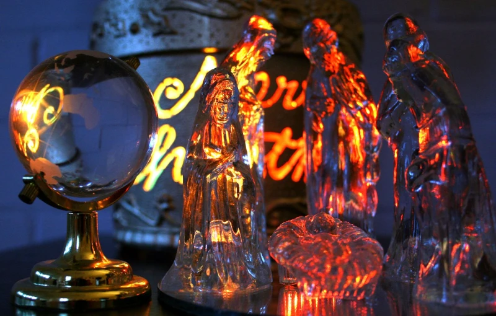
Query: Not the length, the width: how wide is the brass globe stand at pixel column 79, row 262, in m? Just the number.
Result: 0.053
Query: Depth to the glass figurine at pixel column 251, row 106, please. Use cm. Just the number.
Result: 41.8
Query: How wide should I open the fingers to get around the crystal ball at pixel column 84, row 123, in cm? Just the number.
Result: 5.4
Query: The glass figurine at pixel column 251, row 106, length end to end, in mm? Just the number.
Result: 103
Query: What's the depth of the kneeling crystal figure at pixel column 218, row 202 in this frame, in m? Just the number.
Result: 0.367
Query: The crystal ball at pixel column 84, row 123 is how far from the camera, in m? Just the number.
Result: 0.354
